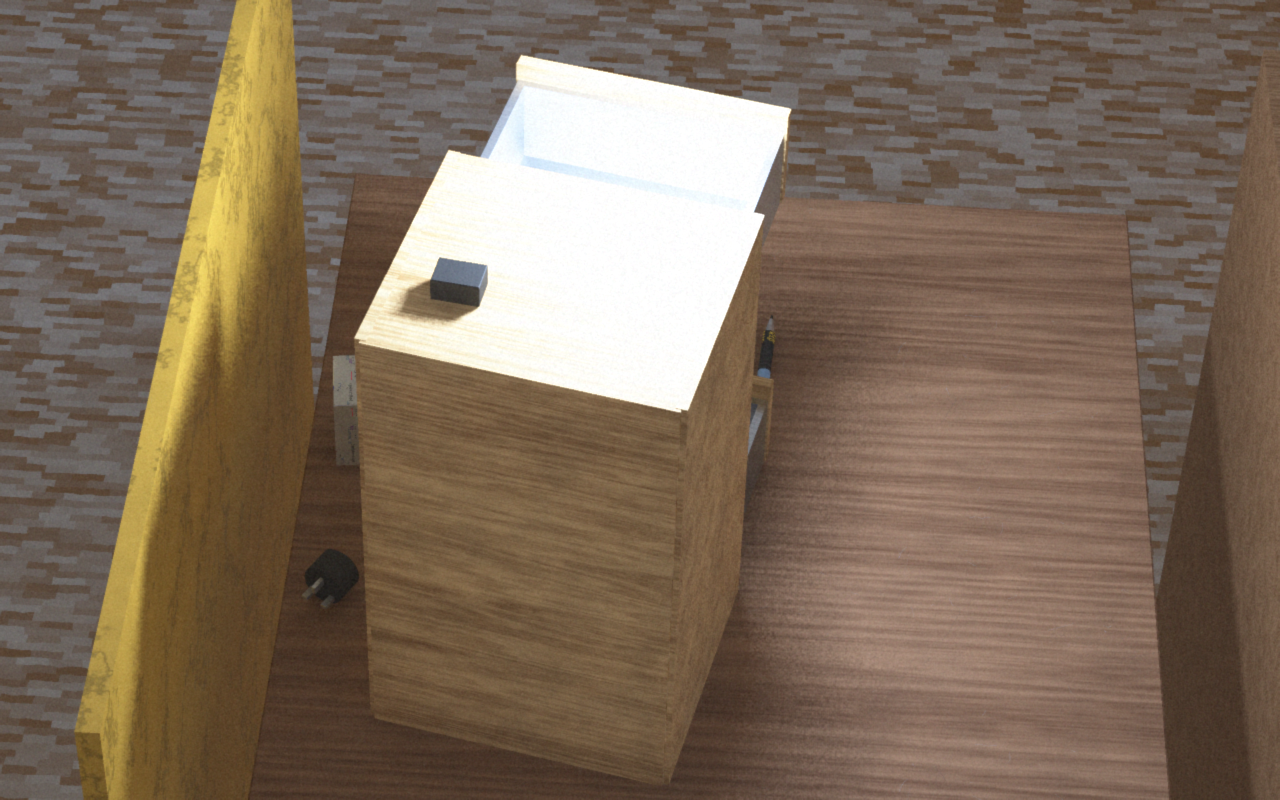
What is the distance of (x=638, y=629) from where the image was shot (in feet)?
9.907

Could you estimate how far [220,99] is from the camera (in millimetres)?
3243

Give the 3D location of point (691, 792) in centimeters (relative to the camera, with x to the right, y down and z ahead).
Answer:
(4.7, 36.0, 315.5)

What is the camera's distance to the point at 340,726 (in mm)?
3200

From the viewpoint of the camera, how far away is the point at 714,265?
295.2 centimetres

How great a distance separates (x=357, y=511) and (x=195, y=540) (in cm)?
28.8

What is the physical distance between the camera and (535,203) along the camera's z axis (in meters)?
3.003

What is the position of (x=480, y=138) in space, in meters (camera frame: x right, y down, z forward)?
(-0.242, -0.397, 5.215)

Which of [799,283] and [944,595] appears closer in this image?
[944,595]

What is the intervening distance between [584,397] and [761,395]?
1.866 ft

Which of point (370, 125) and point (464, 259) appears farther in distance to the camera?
point (370, 125)

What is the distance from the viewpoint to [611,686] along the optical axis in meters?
3.083

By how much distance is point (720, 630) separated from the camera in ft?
10.750

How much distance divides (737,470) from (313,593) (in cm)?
43.6

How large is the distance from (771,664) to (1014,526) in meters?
0.309

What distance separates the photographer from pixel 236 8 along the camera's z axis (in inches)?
131.61
